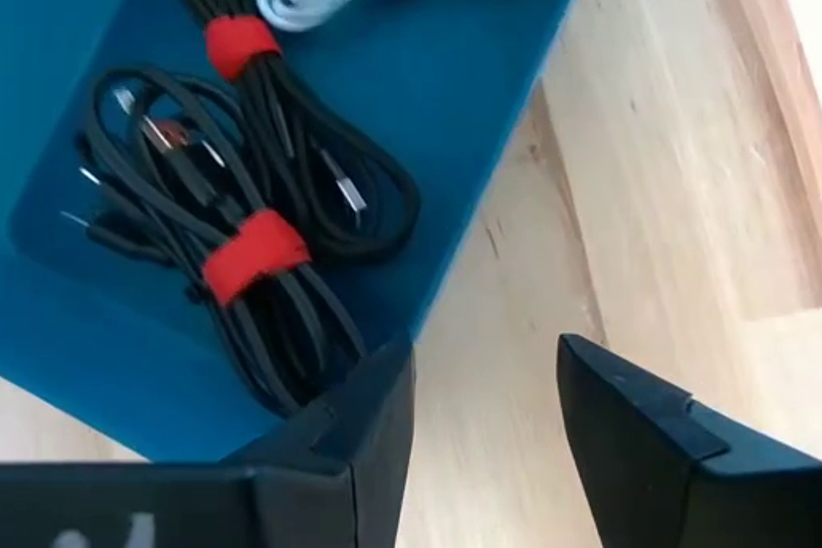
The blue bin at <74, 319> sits 16.9 cm from the camera.
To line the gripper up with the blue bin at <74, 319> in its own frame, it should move 13.3 cm left and 2.0 cm down.
